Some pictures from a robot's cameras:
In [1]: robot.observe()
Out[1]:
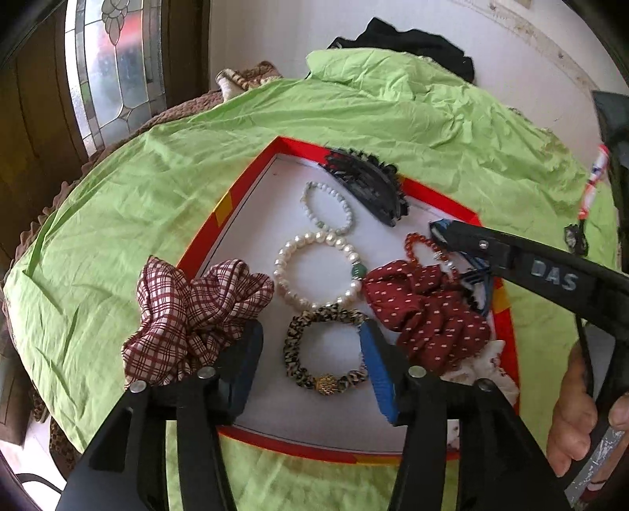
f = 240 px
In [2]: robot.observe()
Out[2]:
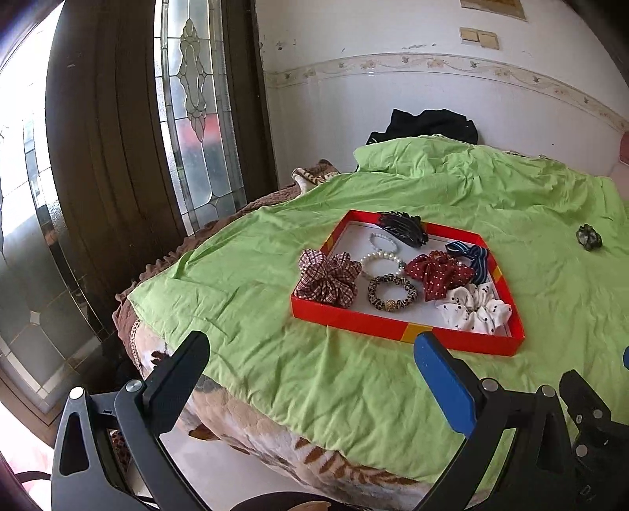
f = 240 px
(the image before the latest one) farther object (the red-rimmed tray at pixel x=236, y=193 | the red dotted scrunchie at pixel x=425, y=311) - the red-rimmed tray
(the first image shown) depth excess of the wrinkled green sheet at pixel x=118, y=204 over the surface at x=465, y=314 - 5cm
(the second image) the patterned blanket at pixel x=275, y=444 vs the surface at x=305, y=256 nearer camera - the patterned blanket at pixel x=275, y=444
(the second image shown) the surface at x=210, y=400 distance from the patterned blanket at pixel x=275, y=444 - 9cm
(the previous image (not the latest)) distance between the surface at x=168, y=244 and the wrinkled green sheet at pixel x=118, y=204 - 10cm
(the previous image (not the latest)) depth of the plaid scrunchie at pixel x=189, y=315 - 10cm
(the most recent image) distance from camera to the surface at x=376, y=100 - 86cm
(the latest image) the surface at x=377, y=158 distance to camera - 72cm
